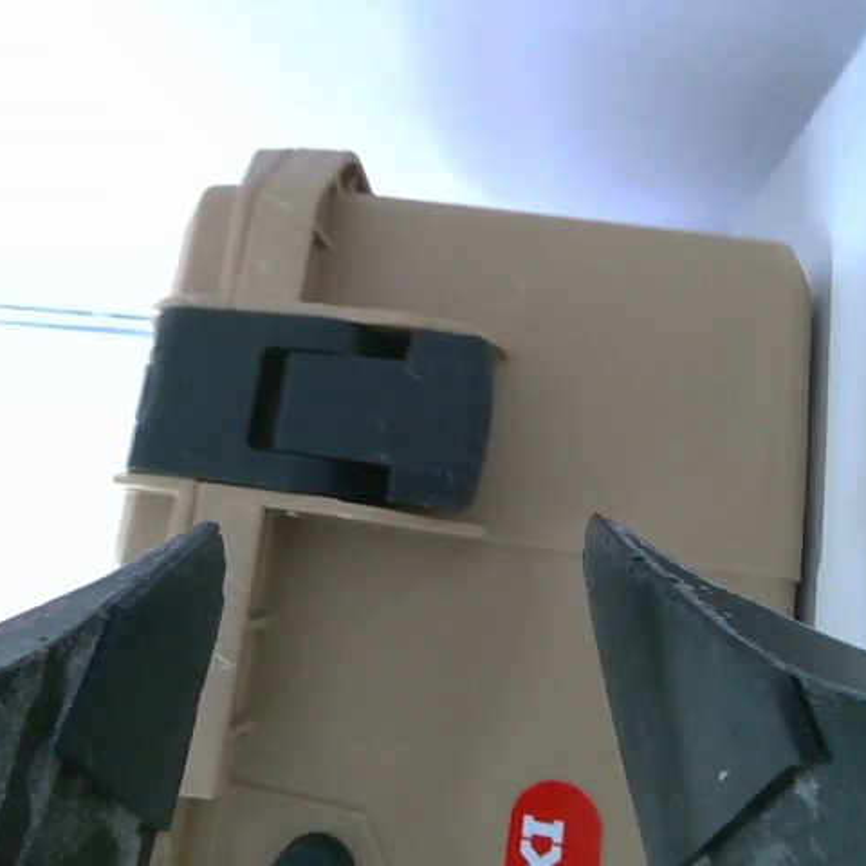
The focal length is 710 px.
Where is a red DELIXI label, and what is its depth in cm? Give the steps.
Position in the image: (554, 829)
Edges: (511, 823), (601, 823)
Span in the image = 601 - 511 = 90 px
True span ~ 2.3 cm
Distance = focal length * true span / span in the image = 710 * 2.3 / 90 = 18.1 cm
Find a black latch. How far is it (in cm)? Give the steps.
Position in the image: (293, 405)
Edges: (145, 385), (487, 428)
Span in the image = sqrt((487 - 145)**2 + (428 - 385)**2) = 345 px
True span ~ 9.6 cm
Distance = focal length * true span / span in the image = 710 * 9.6 / 345 = 19.8 cm
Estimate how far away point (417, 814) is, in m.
0.18
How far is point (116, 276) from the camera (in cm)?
63.1
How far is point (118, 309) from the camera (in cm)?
73.3
